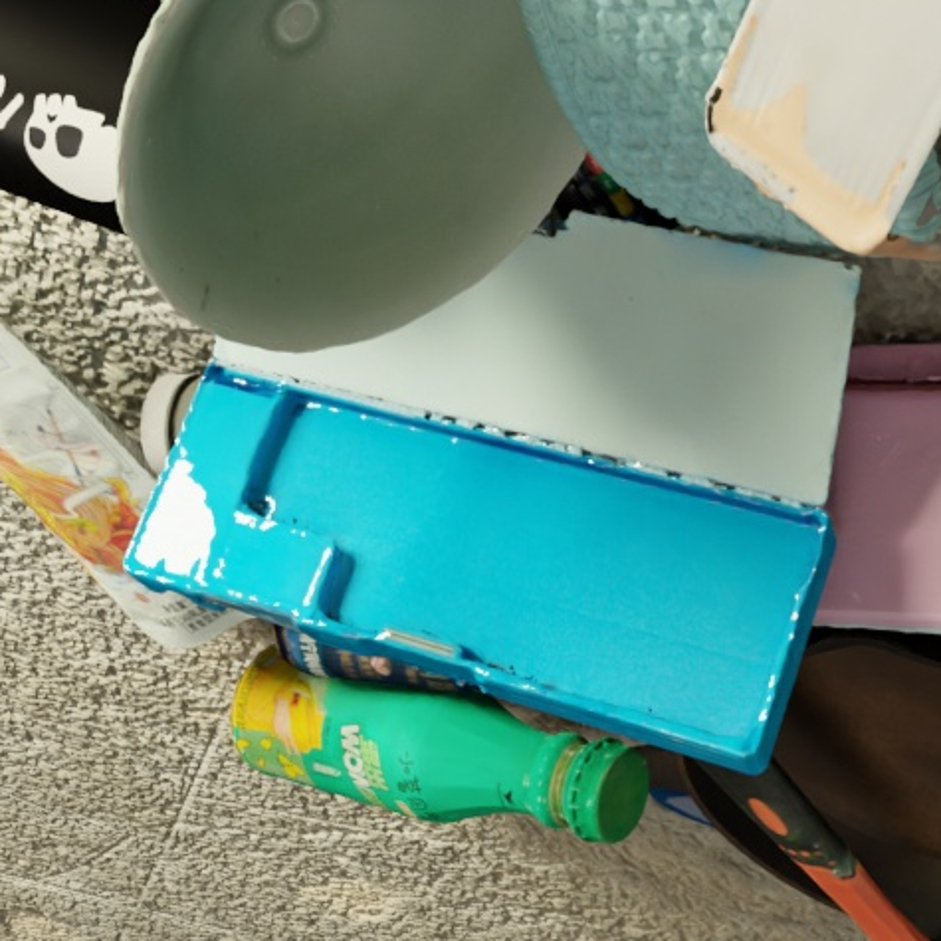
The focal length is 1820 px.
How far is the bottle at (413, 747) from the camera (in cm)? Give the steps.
Opposite edges: (231, 710), (647, 804)
True size ~ 19.7 cm
Size in pixels = sqrt((647 - 231)**2 + (804 - 710)**2) = 426 px
Distance from the camera = focal length * true size / size in pixels = 1820 * 19.7 / 426 = 84.2 cm
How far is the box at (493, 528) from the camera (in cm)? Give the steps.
Opposite edges: (209, 356), (833, 551)
True size ~ 23.0 cm
Size in pixels = sqrt((833 - 209)**2 + (551 - 356)**2) = 654 px
Distance from the camera = focal length * true size / size in pixels = 1820 * 23.0 / 654 = 64.0 cm
